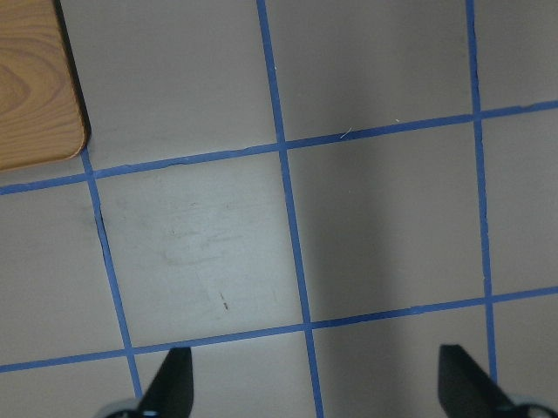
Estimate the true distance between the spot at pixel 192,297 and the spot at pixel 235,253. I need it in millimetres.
82 mm
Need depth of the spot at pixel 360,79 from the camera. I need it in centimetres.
48.2 cm
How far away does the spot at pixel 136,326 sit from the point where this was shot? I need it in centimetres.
53.2 cm
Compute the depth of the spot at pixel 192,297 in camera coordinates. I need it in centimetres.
52.6 cm
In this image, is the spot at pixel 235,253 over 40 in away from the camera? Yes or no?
no
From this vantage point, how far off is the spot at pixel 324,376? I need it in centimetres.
54.5 cm
